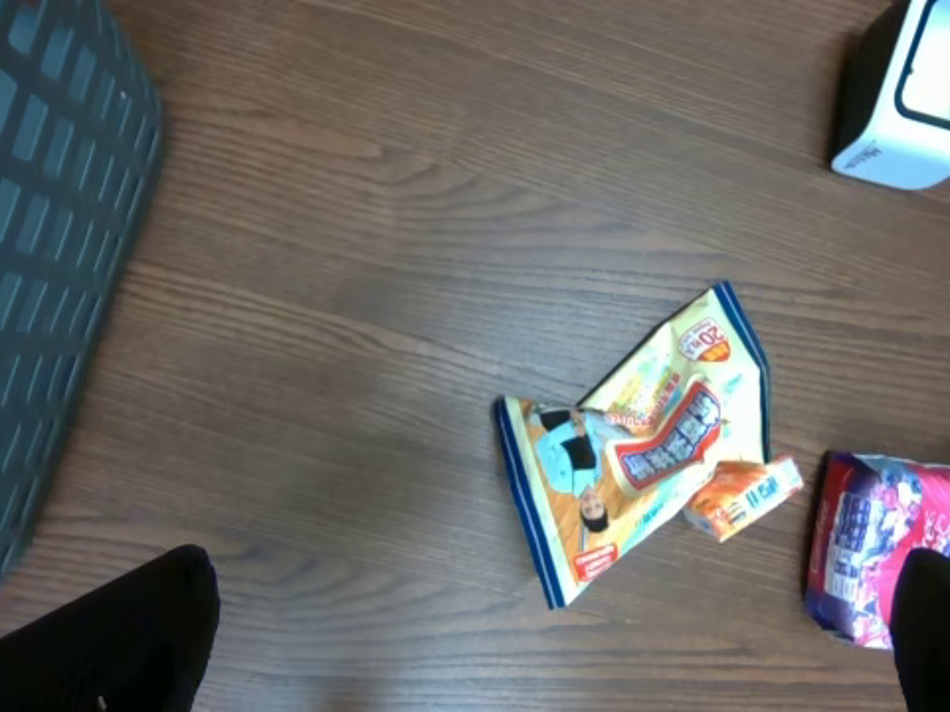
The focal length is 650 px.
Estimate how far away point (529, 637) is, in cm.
45.2
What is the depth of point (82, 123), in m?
0.313
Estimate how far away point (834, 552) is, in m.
0.452
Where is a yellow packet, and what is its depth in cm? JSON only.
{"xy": [614, 457], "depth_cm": 42.0}
